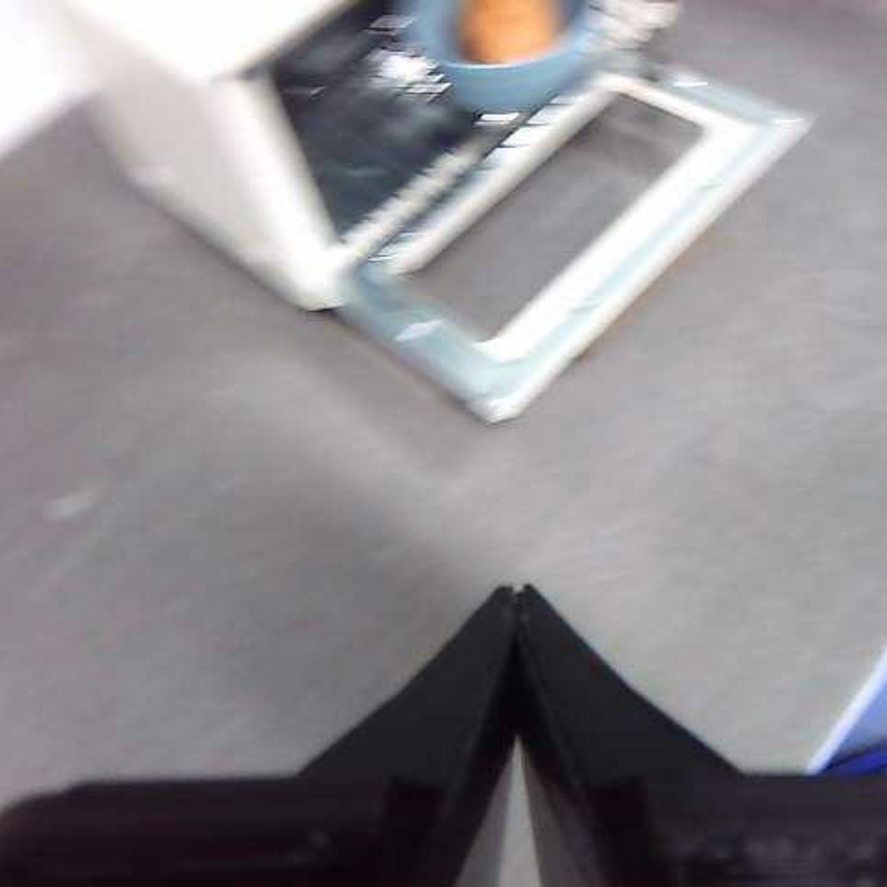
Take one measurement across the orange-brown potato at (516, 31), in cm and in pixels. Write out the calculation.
True size ≈ 6.5 cm
Endpoints: (461, 31), (557, 31)
Apparent size = 557 - 461 = 96 px
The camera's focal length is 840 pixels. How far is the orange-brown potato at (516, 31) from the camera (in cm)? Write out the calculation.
Depth = focal length × true size / apparent size = 840 × 6.5 / 96 = 56.9 cm
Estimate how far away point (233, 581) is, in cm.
48.2
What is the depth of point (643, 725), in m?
0.087
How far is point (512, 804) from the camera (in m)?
0.407
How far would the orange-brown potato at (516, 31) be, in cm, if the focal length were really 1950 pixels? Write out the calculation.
Depth = focal length × true size / apparent size = 1950 × 6.5 / 96 = 132.0 cm
